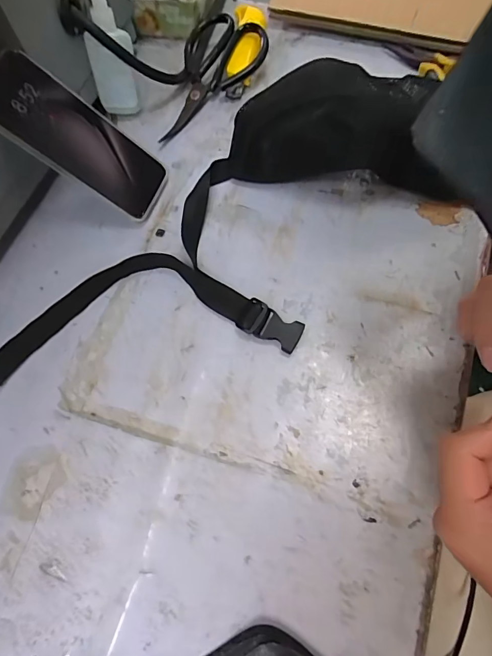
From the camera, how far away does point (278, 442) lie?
1.085ft

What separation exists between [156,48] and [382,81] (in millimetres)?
306

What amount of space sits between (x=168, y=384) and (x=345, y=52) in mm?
499

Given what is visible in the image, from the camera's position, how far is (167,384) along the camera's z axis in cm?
36.3

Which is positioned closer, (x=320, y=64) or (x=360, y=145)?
(x=360, y=145)

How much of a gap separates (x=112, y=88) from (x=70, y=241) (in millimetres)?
191

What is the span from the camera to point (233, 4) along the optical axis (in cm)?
61.6

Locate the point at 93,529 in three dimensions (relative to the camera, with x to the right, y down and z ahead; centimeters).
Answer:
(-12.0, 16.0, 31.6)

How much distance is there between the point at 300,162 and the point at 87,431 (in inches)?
12.89

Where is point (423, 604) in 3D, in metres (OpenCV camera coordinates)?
(0.130, 0.203, 0.271)

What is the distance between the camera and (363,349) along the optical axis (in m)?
0.359

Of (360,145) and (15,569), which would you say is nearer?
(15,569)

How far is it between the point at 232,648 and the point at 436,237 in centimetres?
40.5

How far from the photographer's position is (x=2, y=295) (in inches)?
16.46

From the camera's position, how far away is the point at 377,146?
37.7 centimetres

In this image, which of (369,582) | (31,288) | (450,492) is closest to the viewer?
(450,492)

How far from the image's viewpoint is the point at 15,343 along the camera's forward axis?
37.2 centimetres

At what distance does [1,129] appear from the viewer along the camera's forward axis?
0.384 meters

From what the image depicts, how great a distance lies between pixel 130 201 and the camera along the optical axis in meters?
0.432

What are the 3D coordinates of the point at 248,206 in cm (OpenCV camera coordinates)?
(0.4, -12.8, 44.3)

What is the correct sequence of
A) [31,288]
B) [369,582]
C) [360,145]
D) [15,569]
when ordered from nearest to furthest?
1. [369,582]
2. [15,569]
3. [360,145]
4. [31,288]

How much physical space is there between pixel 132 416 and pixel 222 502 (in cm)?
10.8

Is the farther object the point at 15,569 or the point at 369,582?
the point at 15,569
